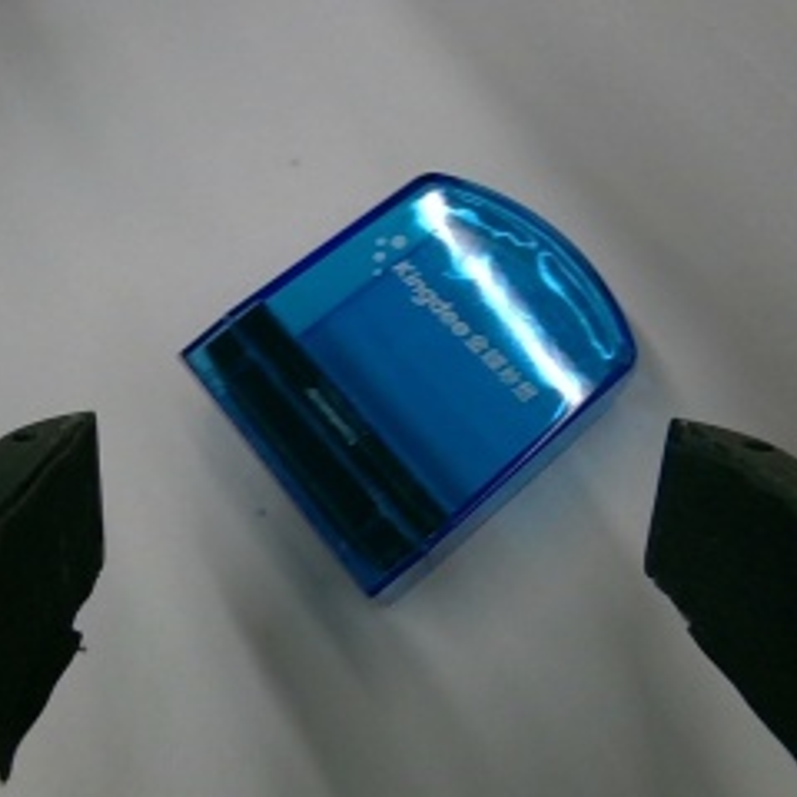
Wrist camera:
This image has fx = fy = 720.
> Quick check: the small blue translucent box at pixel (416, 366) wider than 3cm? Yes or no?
Yes
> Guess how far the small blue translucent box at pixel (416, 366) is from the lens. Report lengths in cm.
11.2cm
